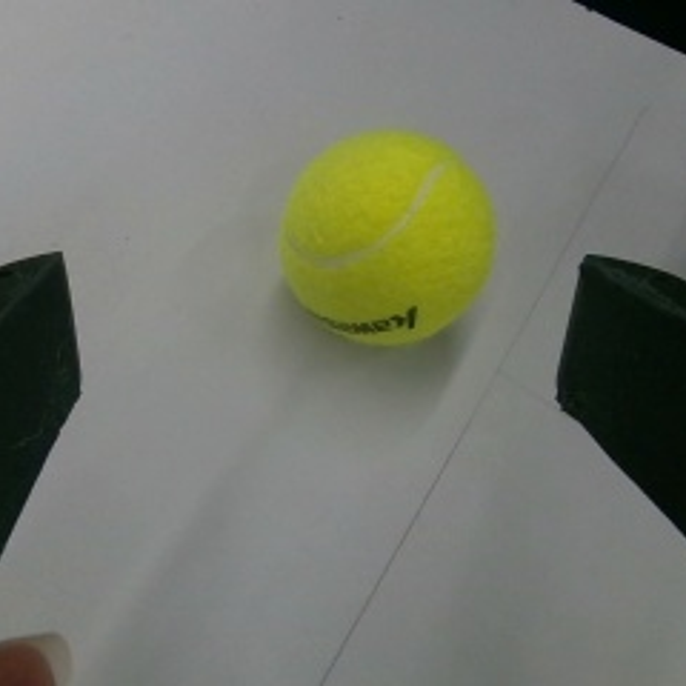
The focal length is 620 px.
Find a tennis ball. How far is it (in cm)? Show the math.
Pixel: (387, 230)
Edge pixels: (281, 238), (493, 238)
Size in the image = 493 - 281 = 212 px
Physical size ≈ 6.2 cm
Distance from the camera = focal length · physical size / size in the image = 620 · 6.2 / 212 = 18.1 cm
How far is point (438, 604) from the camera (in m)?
0.177
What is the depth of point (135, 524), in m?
0.176
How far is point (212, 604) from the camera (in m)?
0.169
